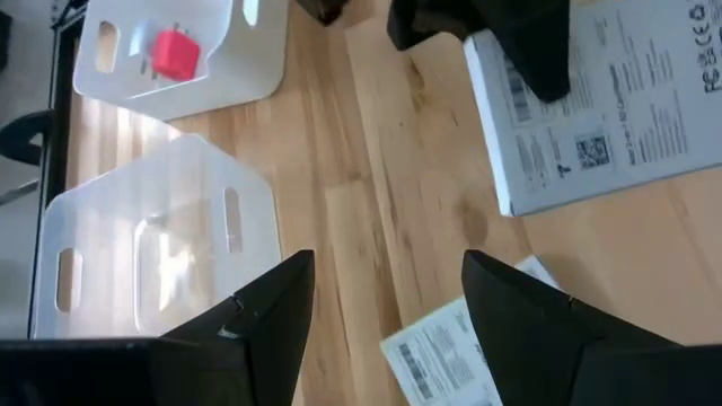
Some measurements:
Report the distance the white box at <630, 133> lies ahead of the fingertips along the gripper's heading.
5.3 centimeters ahead.
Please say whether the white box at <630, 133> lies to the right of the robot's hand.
Yep
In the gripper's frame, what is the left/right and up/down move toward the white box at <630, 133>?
Go 9.8 centimeters to the right and 3.3 centimeters up.
